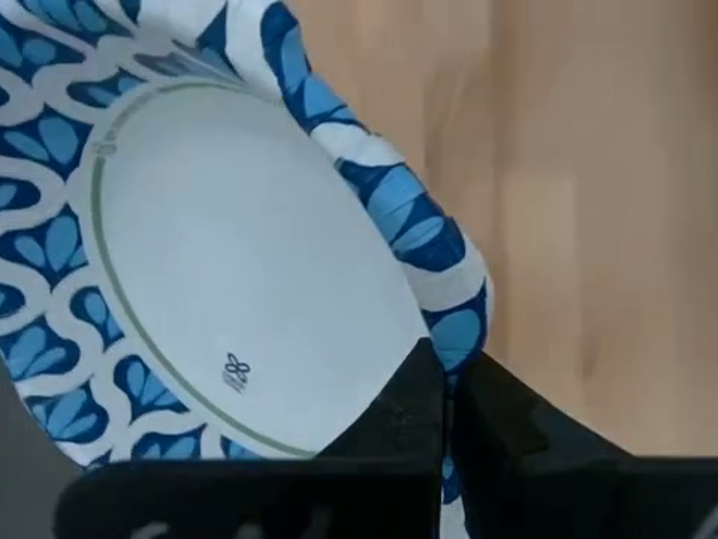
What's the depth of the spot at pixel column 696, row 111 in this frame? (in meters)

roughly 0.246 meters

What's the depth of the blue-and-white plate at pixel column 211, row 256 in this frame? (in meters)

roughly 0.159 meters

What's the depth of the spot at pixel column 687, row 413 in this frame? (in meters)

roughly 0.243 meters

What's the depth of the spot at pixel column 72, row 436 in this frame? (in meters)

roughly 0.169 meters

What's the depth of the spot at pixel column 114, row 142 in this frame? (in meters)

roughly 0.155 meters

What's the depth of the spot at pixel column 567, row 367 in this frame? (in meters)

roughly 0.267 meters

